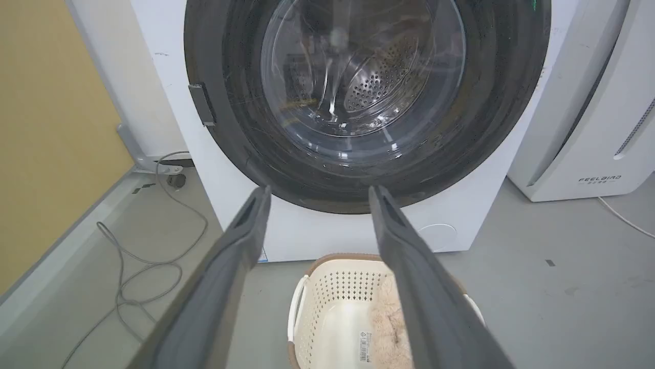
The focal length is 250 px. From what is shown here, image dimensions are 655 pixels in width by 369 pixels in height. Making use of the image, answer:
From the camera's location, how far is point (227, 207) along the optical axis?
53.4 cm

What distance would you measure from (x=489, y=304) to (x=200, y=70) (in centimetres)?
73.6

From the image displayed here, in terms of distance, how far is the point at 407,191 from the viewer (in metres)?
0.46

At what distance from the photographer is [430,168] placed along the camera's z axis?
17.30 inches

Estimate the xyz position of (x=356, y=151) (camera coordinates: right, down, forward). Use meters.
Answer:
(0.060, -0.052, 0.483)

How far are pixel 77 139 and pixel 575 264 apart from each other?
4.909 feet

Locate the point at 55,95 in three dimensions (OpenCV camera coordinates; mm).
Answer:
(-792, -246, 688)

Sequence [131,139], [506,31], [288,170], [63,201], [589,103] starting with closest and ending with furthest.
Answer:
[506,31], [288,170], [589,103], [63,201], [131,139]

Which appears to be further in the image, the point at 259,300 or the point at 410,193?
the point at 259,300

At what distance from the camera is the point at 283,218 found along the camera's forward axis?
554 mm

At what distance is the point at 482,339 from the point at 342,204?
1.427 ft

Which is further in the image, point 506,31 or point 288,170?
point 288,170

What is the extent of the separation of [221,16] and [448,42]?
1.042 ft

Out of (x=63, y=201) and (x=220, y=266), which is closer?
(x=220, y=266)

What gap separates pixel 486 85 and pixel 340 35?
0.23m

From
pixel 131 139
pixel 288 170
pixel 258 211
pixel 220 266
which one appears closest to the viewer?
pixel 220 266

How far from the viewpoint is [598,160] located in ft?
2.19

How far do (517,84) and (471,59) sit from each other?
0.07m

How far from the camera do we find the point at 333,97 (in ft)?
1.45

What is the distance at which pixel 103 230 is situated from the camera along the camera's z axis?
2.688 feet

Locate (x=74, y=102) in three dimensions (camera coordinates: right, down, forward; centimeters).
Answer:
(-78.8, -24.1, 74.8)

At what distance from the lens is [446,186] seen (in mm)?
447

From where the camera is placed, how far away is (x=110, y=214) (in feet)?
2.97
